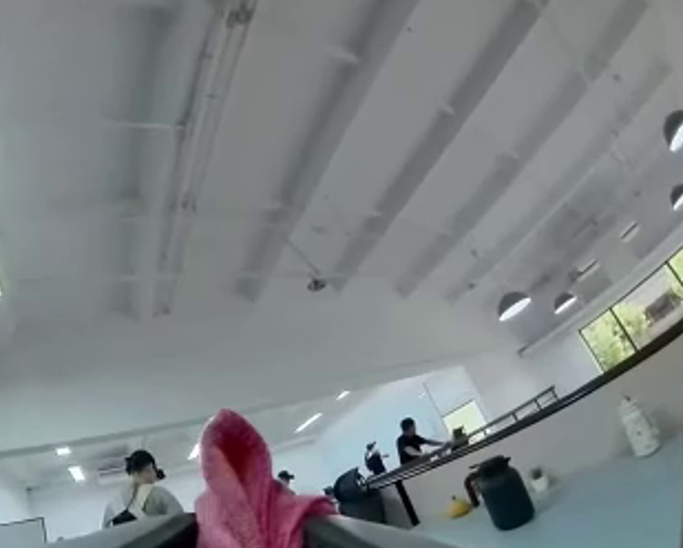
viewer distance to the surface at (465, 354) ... 5.89m
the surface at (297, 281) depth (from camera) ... 4.36m
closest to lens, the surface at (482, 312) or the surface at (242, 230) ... the surface at (242, 230)
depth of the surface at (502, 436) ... 1.24m
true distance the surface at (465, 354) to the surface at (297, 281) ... 3.43m
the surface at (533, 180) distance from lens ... 5.02m
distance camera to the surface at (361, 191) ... 3.98m
